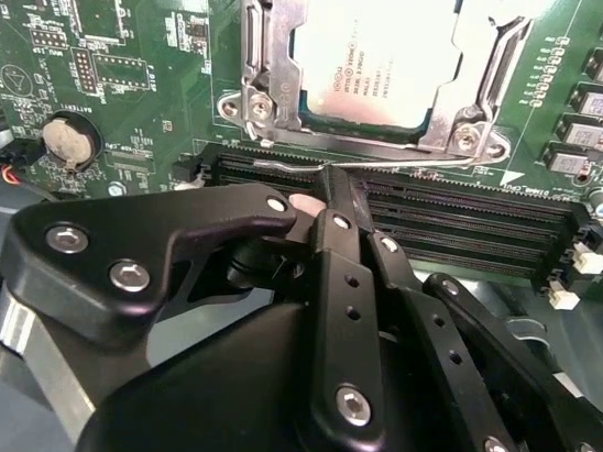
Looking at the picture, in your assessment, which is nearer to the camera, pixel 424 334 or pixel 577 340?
pixel 424 334

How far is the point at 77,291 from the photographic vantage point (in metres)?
0.065

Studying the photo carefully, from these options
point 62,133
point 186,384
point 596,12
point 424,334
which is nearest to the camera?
point 186,384

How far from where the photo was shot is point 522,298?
7.33 inches

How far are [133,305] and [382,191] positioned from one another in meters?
0.119

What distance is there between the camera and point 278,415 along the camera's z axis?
0.065 m

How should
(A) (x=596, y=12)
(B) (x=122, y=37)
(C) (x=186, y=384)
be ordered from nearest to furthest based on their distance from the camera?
(C) (x=186, y=384) → (A) (x=596, y=12) → (B) (x=122, y=37)

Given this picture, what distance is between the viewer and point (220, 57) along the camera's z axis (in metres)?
0.146

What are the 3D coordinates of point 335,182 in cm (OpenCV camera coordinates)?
(1.1, -1.5, 14.4)

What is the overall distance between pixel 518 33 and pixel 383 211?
3.06 inches

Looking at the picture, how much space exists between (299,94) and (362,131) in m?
0.026

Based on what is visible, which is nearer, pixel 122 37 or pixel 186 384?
pixel 186 384

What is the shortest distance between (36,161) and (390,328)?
6.40 inches

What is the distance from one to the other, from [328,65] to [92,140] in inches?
3.96

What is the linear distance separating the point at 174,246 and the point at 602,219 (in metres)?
0.150

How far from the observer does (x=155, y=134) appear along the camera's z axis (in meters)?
0.171

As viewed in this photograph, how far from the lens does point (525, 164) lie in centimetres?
15.1

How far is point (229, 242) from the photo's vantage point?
10.3cm

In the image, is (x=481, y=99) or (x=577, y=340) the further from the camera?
(x=577, y=340)

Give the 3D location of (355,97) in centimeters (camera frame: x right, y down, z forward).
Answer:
(1.8, -4.1, 13.9)

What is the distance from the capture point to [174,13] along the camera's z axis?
0.459 feet

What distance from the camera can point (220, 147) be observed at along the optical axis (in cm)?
16.7

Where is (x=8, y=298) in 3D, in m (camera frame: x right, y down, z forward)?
(-0.047, 0.012, 0.070)
